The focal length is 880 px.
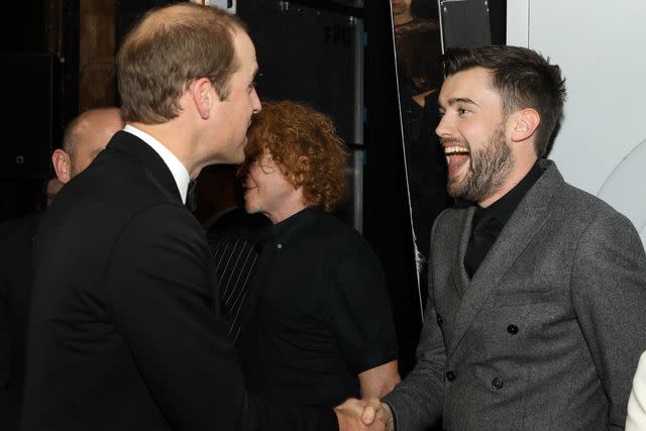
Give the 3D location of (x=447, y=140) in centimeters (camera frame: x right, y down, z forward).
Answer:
(32, -19, 224)

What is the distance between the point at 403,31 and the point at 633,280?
3.87ft

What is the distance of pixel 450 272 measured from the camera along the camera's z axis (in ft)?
7.30

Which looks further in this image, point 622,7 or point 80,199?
point 622,7

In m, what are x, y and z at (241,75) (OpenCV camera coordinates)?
(-0.17, -0.30, 1.85)

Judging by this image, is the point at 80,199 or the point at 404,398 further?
the point at 404,398

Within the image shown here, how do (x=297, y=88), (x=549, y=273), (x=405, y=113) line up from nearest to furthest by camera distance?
(x=549, y=273) < (x=405, y=113) < (x=297, y=88)

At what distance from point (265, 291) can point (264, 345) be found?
0.16m

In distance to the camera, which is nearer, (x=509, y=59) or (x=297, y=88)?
(x=509, y=59)

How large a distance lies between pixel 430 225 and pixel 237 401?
48.1 inches

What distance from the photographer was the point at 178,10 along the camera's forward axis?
5.85 feet

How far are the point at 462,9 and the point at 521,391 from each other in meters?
1.13

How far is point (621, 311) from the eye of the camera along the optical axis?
182 centimetres

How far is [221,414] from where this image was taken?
1616mm

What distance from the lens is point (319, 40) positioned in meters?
3.53

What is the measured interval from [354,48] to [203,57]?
6.47ft

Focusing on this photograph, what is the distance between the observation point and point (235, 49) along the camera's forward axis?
1.83 meters

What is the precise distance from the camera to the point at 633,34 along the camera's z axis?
2088 mm

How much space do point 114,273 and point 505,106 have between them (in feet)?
3.65

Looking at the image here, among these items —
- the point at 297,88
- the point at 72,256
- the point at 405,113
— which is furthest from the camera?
the point at 297,88

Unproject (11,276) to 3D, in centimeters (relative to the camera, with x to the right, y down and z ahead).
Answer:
(-84, 16, 237)

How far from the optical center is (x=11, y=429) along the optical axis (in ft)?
7.71

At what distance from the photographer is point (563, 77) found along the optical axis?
216 centimetres
